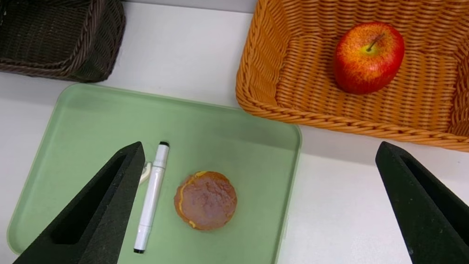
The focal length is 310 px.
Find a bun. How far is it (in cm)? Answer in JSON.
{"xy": [204, 200], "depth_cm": 35.4}
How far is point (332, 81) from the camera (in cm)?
41.5
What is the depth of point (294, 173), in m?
0.402
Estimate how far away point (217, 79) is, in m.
0.459
